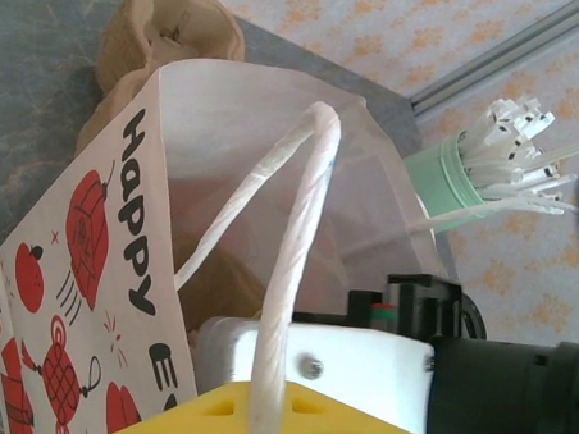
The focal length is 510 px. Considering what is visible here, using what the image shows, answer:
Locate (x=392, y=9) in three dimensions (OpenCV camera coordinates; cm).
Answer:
(14.5, -29.4, 72.3)

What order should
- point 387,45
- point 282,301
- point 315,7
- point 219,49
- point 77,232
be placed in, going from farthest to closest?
point 387,45 → point 315,7 → point 219,49 → point 77,232 → point 282,301

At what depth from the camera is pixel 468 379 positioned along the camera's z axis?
0.544 ft

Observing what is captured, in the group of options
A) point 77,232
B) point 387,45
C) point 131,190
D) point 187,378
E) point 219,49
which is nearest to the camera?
point 187,378

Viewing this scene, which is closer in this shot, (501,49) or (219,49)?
(219,49)

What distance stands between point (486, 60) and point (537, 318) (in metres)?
0.421

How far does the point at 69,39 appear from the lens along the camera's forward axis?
1.477ft

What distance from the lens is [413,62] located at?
853 mm

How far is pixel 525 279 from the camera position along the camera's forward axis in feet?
2.610

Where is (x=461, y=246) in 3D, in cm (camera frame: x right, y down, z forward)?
(29.1, 5.0, 87.5)

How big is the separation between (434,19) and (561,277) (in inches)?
16.61

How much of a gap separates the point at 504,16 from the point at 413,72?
0.160m

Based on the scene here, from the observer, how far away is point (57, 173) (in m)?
0.397

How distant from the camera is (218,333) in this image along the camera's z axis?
0.135m

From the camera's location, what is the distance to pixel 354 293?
185 mm

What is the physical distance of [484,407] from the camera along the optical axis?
0.158m

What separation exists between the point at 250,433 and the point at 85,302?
0.123m

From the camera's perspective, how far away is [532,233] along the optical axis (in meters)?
0.797

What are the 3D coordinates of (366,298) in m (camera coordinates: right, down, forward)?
(0.028, 0.029, 0.183)

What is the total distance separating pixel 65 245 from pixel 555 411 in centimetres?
17.4

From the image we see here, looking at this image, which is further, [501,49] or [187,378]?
[501,49]

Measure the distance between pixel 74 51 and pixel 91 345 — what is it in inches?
14.42

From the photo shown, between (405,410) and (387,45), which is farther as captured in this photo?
(387,45)
